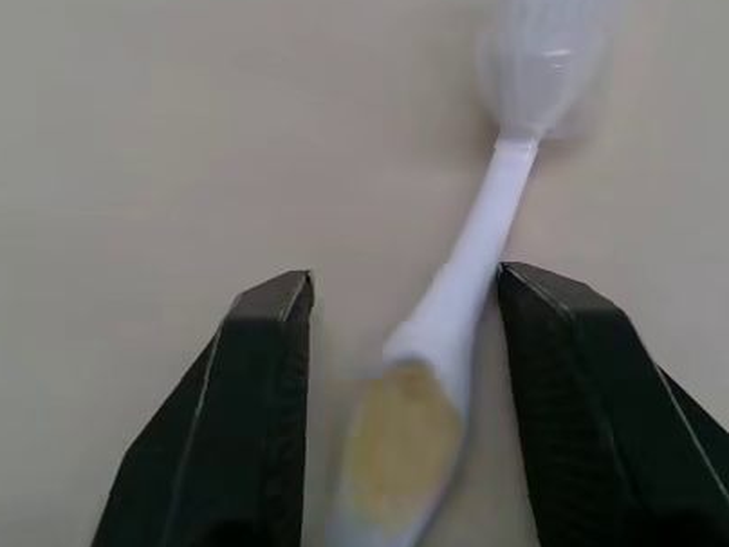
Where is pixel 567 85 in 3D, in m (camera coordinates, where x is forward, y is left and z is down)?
(0.104, -0.030, -0.028)

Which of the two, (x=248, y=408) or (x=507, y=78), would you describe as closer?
(x=248, y=408)

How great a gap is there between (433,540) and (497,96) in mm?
63

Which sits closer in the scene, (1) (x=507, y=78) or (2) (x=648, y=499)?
(2) (x=648, y=499)

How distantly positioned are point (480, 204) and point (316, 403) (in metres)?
0.037

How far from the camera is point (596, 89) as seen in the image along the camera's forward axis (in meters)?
0.109

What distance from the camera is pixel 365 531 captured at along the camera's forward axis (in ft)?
0.271

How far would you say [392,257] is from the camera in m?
0.107

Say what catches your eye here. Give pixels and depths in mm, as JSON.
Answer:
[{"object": "toothbrush", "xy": [477, 250], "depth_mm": 95}]

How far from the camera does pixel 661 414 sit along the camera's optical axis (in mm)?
63

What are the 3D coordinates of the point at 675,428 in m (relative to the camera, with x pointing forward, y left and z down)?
(0.062, -0.027, 0.014)

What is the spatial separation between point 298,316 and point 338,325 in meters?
0.027

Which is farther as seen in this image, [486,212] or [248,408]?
[486,212]

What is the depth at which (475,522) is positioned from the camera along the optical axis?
3.38 inches

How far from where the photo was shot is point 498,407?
89mm

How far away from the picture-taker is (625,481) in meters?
0.060

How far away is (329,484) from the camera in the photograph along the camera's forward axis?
8.6 cm

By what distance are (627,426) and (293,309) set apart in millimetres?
34
